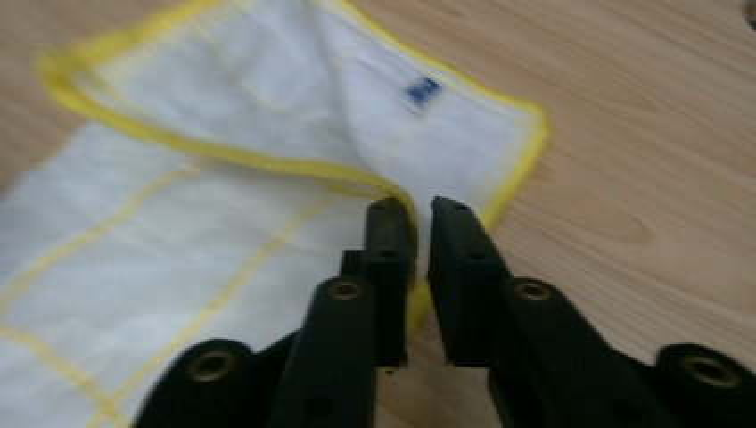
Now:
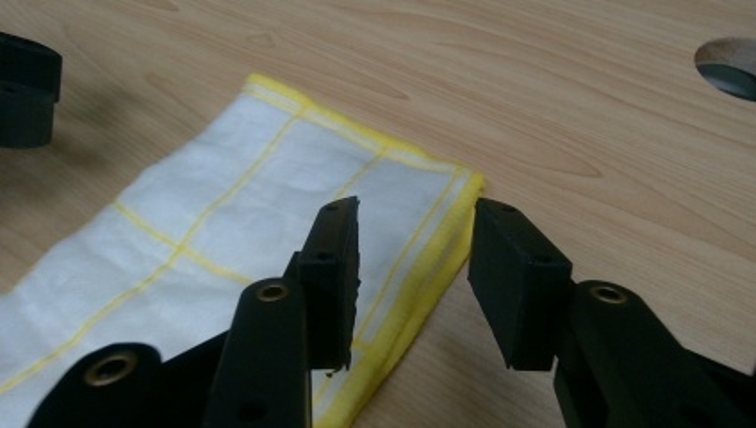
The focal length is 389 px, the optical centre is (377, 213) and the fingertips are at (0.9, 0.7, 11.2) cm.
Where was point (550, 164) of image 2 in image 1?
[607, 94]
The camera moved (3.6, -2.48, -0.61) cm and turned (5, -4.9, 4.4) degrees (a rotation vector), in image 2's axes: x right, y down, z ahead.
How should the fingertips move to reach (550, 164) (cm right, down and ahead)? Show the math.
Match in image 1: (607, 94)
Lens distortion: small
Without the rotation = (607, 94) rotated by (-5, 4.9, -4.4) degrees = (639, 106)
Shift in x = 639 − 550 = 89 px
Pixels from centre = 639 − 377 = 262 px
Depth = (focal length × move right − pixels from centre × move ahead) / shift = (389 × 3.6 − 262 × (-0.61)) / 89 = (1400.4 − (-159.82)) / 89 = 1560.22 / 89 = 17.5 cm
Right of the camera = (x − centre x) × depth / focal length = (550 − 377) × 17.5 / 389 = 7.8 cm
Down from the camera = (y − centre y) × depth / focal length = (164 − 213) × 17.5 / 389 = -2.2 cm
Offset = (right, down, depth) − fingertips = (7.8, -2.2, 17.5) − (0.9, 0.7, 11.2) = (6.9, -2.9, 6.3) cm
Between the fingers? no
